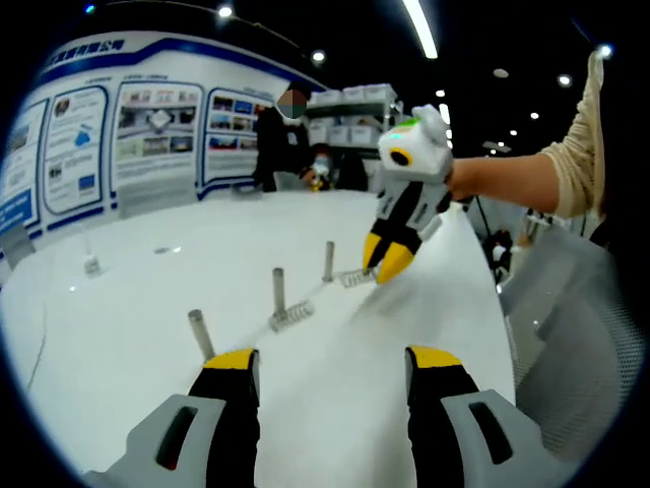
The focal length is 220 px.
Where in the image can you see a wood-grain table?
Not in view.
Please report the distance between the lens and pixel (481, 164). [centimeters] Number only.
23.1
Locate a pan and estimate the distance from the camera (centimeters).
Pan not found.
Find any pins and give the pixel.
(277, 290)
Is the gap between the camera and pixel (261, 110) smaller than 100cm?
No.
